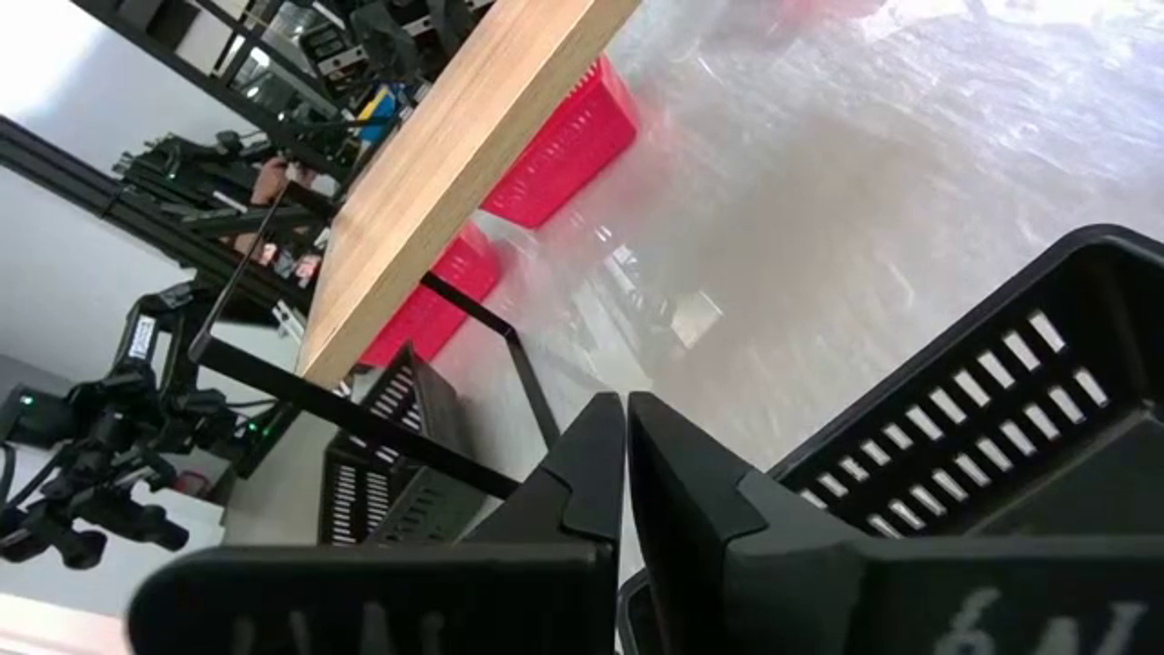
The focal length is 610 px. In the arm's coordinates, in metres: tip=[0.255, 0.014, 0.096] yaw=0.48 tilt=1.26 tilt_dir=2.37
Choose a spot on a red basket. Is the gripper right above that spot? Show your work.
Red basket: at (588, 133)
Where the gripper would land: (923, 603)
Gap right in the image ≈ -0.104 m
Gap up in the image ≈ 0.370 m
Image right, in the arm's axes = (cos(yaw), sin(yaw)) = (cos(0.48), sin(0.48)) = (0.887, 0.462)
Image up, in the arm's axes = (-sin(yaw), cos(yaw)) = (-0.462, 0.887)
Move = gap right * image right + gap up * image up = -0.104 * (0.887, 0.462) + 0.370 * (-0.462, 0.887) = (-0.263, 0.280) m
New position = tip + move = (0.255, 0.014) + (-0.263, 0.280) = (-0.008, 0.294) m
Length of the move = sqrt((-0.263)^2 + 0.280^2) = 0.384 m
Lined up (within 0.02 m)? 0.384 >= 0.02, so no
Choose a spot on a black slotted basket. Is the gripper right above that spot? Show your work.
Black slotted basket: at (1001, 443)
Where the gripper would land: (923, 603)
Gap right in the image ≈ 0.037 m
Gap up in the image ≈ 0.035 m
Image right, in the arm's axes = (cos(yaw), sin(yaw)) = (cos(0.48), sin(0.48)) = (0.887, 0.462)
Image up, in the arm's axes = (-sin(yaw), cos(yaw)) = (-0.462, 0.887)
Move = gap right * image right + gap up * image up = 0.037 * (0.887, 0.462) + 0.035 * (-0.462, 0.887) = (0.017, 0.048) m
New position = tip + move = (0.255, 0.014) + (0.017, 0.048) = (0.272, 0.062) m
Length of the move = sqrt(0.017^2 + 0.048^2) = 0.051 m
Lined up (within 0.02 m)? 0.051 >= 0.02, so no
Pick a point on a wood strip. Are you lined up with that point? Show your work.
Wood strip: at (439, 181)
Where the gripper would land: (923, 603)
Gap right in the image ≈ -0.053 m
Gap up in the image ≈ 0.110 m
Image right, in the arm's axes = (cos(yaw), sin(yaw)) = (cos(0.48), sin(0.48)) = (0.887, 0.462)
Image up, in the arm's axes = (-sin(yaw), cos(yaw)) = (-0.462, 0.887)
Move = gap right * image right + gap up * image up = -0.053 * (0.887, 0.462) + 0.110 * (-0.462, 0.887) = (-0.098, 0.073) m
New position = tip + move = (0.255, 0.014) + (-0.098, 0.073) = (0.157, 0.087) m
Length of the move = sqrt((-0.098)^2 + 0.073^2) = 0.122 m
Lined up (within 0.02 m)? 0.122 >= 0.02, so no
